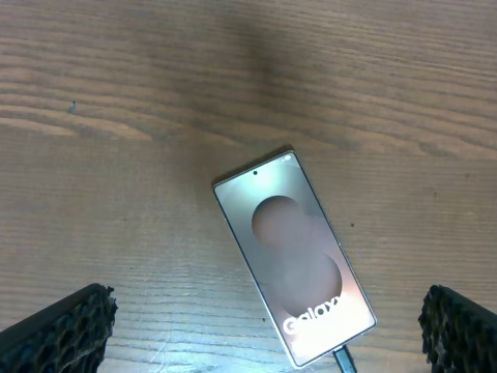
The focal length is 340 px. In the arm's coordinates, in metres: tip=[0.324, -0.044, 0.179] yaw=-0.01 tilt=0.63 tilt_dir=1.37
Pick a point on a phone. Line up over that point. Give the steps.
Phone: at (305, 281)
Going straight down, the gripper lands at: (236, 264)
Gap right in the picture ≈ 0.055 m
Gap up in the picture ≈ -0.012 m
Picture right, in the arm's axes = (cos(yaw), sin(yaw)) = (cos(-0.01), sin(-0.01)) = (1.000, -0.010)
Picture up, in the arm's axes = (-sin(yaw), cos(yaw)) = (0.010, 1.000)
Move = gap right * picture right + gap up * picture up = 0.055 * (1.000, -0.010) + (-0.012) * (0.010, 1.000) = (0.055, -0.013) m
Target = tip + move = (0.324, -0.044) + (0.055, -0.013) = (0.379, -0.057) m
Length of the move = sqrt(0.055^2 + (-0.013)^2) = 0.057 m
Already lined up (within 0.02 m)? 0.057 >= 0.02, so no
